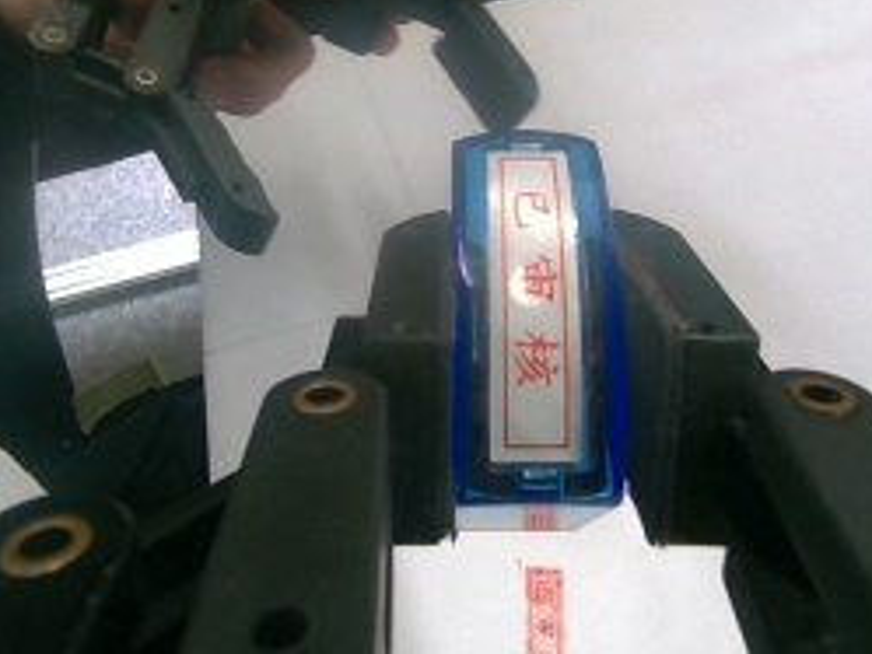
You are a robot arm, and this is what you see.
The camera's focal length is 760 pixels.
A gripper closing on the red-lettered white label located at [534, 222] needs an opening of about 10 millimeters.
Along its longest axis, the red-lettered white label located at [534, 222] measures 37 millimeters.
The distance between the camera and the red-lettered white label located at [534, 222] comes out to 91 millimeters.
